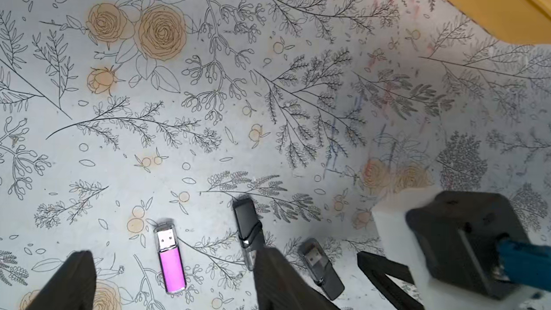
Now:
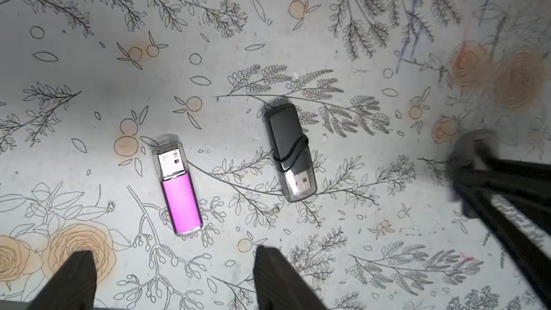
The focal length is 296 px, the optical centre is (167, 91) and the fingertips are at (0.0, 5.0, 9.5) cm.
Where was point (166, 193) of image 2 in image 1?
[162, 261]
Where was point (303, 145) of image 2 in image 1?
[258, 229]
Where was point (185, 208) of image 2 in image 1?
[174, 272]
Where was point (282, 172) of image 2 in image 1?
[244, 248]
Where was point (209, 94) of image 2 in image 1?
[194, 190]
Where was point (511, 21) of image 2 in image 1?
[400, 145]
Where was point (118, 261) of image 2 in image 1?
out of view
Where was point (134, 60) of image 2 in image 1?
[145, 166]
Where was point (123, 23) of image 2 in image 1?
[140, 142]
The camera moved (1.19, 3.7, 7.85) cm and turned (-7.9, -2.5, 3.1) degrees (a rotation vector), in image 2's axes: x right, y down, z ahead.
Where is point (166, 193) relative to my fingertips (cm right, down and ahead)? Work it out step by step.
Match in image 1: (162, 261)
Lens distortion: small, but non-square pixels can throw off triangulation
Depth by eye ≈ 15.7 cm
Right of the camera ≈ 0.0 cm
Down from the camera ≈ 5.1 cm
Offset = (right, down, depth) - fingertips = (0.0, 5.1, 15.7) - (0.0, 5.0, 9.5) = (0.0, 0.1, 6.2) cm
Between the fingers? no
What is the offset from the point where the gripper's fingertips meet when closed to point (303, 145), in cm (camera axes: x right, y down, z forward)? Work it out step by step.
Match in image 1: (258, 229)
Lens distortion: small, but non-square pixels can throw off triangulation
Depth by eye ≈ 16.2 cm
Right of the camera ≈ 7.4 cm
Down from the camera ≈ 2.8 cm
Offset = (right, down, depth) - fingertips = (7.4, 2.8, 16.2) - (0.0, 5.0, 9.5) = (7.4, -2.2, 6.7) cm
Between the fingers? no
